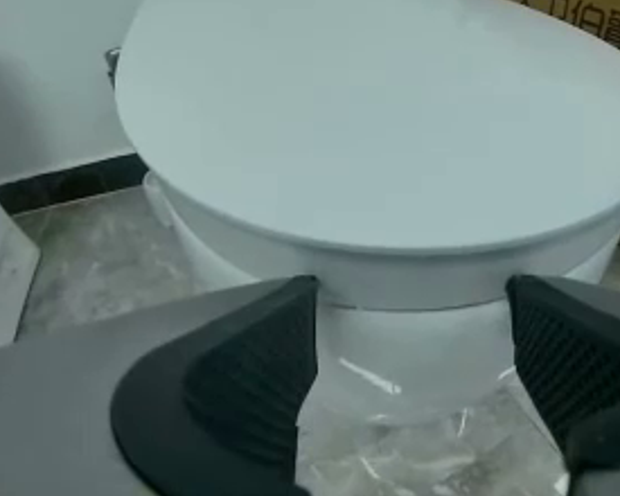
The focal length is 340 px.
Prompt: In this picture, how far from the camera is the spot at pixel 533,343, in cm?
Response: 8.3 cm

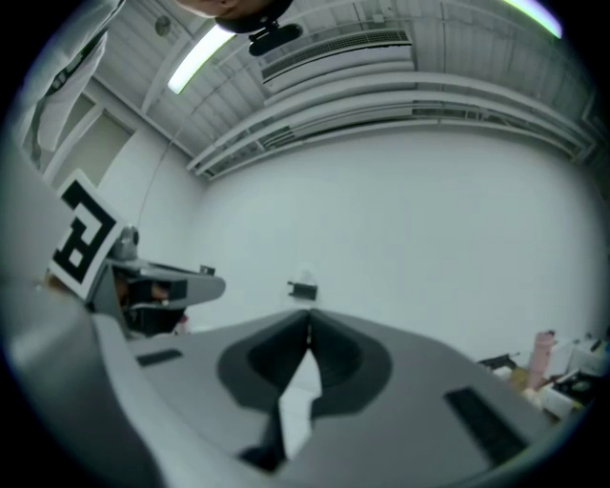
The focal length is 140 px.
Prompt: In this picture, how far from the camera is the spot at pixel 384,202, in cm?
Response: 88.8 cm

